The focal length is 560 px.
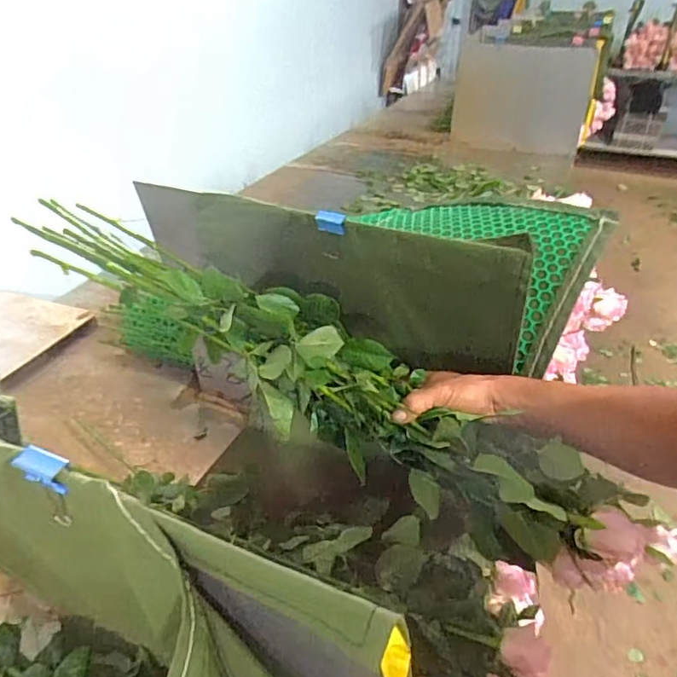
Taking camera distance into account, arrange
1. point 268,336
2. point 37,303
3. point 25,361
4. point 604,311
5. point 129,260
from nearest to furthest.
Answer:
point 268,336
point 129,260
point 604,311
point 25,361
point 37,303

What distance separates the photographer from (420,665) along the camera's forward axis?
1.820 ft

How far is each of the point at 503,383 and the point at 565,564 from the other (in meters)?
0.18

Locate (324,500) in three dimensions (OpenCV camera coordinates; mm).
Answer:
(-20, 224, 766)

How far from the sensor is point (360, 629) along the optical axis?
0.27m

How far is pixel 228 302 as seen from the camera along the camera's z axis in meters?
0.65

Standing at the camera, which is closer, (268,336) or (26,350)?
(268,336)

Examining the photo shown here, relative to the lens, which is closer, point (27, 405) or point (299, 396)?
point (299, 396)

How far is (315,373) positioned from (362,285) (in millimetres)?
134

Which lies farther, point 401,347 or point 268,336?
point 401,347

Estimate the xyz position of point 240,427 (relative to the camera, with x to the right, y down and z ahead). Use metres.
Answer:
(-0.161, 0.147, 0.913)

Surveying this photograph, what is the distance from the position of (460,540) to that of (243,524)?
0.28 m

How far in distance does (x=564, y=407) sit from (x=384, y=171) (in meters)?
1.47

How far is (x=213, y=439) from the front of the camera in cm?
89.1

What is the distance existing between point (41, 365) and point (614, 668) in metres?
1.42

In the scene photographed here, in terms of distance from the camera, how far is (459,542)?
708mm

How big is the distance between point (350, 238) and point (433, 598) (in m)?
0.42

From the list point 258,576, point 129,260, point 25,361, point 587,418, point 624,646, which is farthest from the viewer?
point 624,646

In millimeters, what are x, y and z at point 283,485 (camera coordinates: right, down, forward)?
(-78, 208, 781)

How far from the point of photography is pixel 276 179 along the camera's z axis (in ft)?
6.31

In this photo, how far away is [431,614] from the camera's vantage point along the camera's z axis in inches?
22.95

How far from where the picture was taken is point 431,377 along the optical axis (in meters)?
0.60

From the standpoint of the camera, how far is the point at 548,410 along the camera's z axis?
55.9 cm
